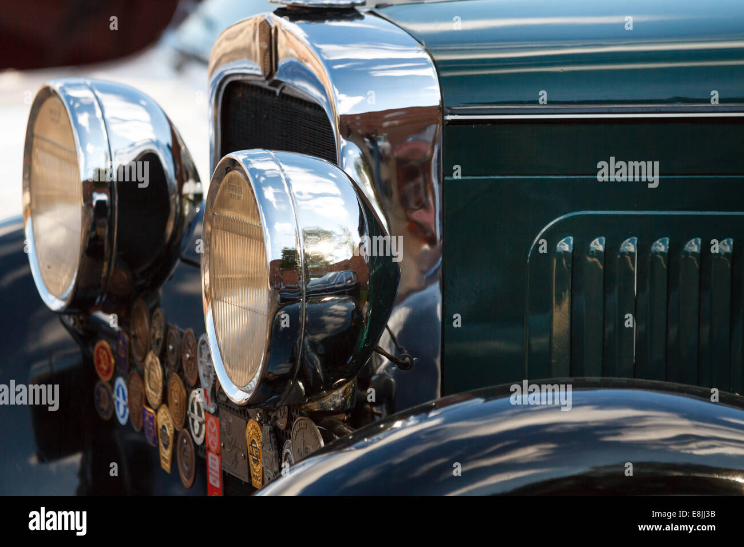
1. Find the distance between the chrome headlight housing at column 291, row 277 and the camera. (Unit: metres)
1.11
2. What is the Euclidean distance between the brass badge at column 165, row 436 and the chrome headlight housing at column 291, row 277 in metres?
0.49
3. Is the chrome headlight housing at column 291, row 277's width bigger than 0.09 m? Return a boolean.
true
